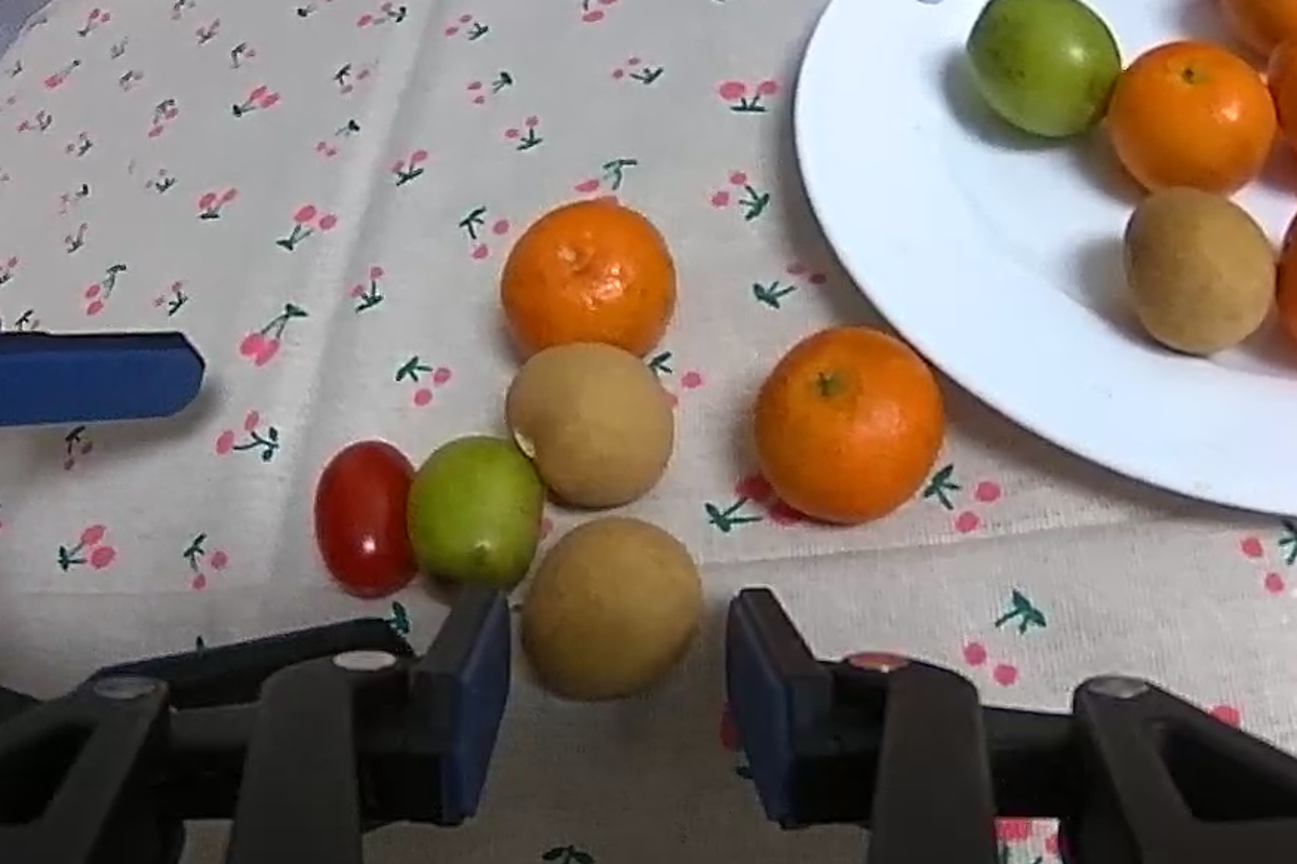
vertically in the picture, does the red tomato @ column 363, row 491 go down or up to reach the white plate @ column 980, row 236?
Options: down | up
up
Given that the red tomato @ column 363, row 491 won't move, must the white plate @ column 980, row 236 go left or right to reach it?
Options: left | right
left
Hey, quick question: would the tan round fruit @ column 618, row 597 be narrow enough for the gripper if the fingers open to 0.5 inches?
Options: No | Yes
No
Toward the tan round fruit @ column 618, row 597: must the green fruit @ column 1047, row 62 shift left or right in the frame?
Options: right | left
left
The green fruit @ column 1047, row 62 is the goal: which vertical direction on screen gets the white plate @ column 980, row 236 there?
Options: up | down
up
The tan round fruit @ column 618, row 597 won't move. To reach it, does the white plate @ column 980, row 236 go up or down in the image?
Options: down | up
down
